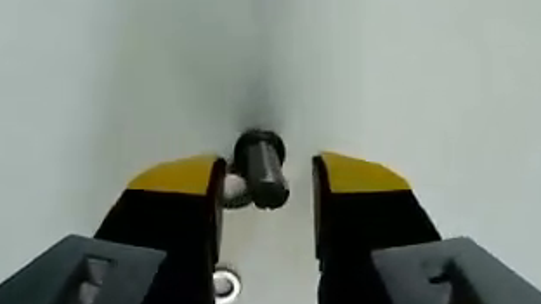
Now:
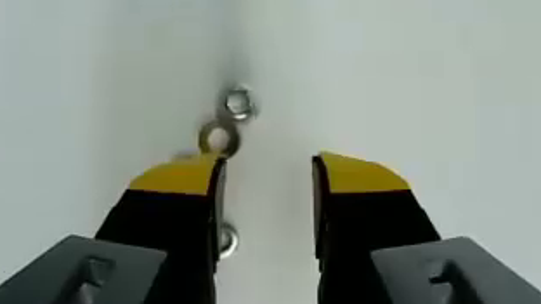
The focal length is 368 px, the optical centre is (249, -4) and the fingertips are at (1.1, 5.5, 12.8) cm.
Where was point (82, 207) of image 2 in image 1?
[74, 218]
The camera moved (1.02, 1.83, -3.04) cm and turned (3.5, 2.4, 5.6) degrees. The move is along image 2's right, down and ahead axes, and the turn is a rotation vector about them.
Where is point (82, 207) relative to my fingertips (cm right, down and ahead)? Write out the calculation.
Same point in image 1: (74, 218)
Lens distortion: too large to triangulate
Depth ≈ 14.9 cm
Right of the camera ≈ -8.4 cm
Down from the camera ≈ 10.6 cm
Offset = (right, down, depth) − fingertips = (-8.4, 10.6, 14.9) − (1.1, 5.5, 12.8) = (-9.5, 5.1, 2.1) cm
Is that point where the fingertips would close? no
